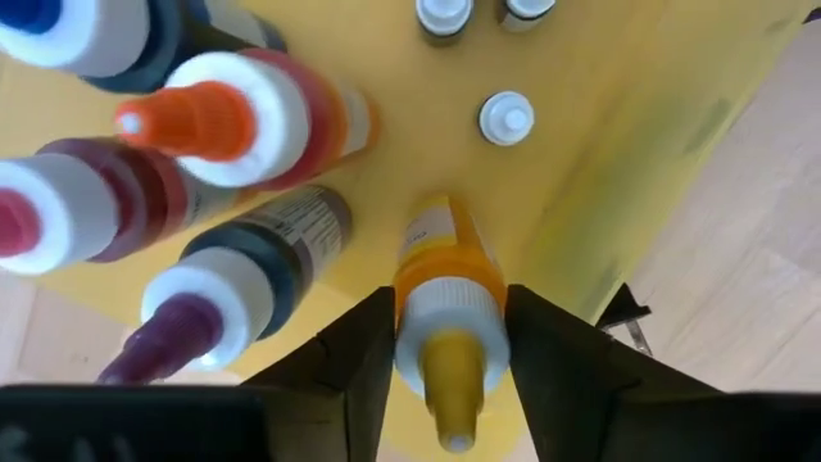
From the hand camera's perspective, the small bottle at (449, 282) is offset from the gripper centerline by 12 millimetres up.
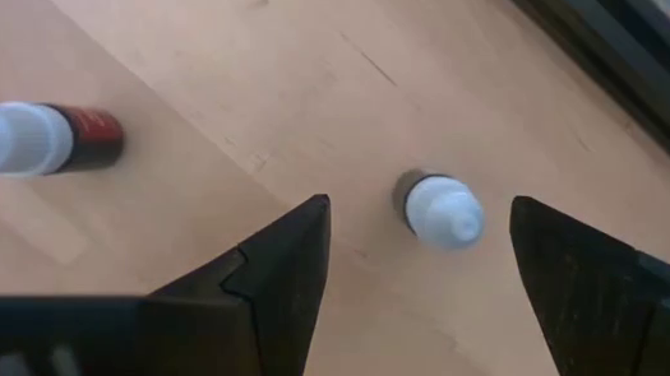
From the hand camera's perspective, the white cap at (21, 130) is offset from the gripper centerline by 29 millimetres up.
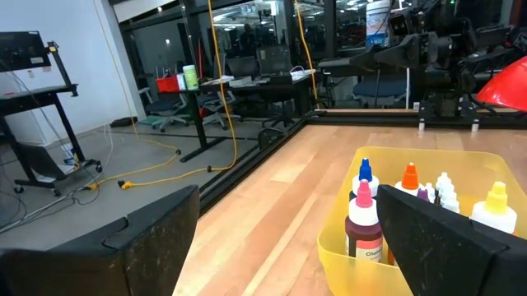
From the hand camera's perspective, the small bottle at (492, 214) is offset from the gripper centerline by 64 millimetres down.
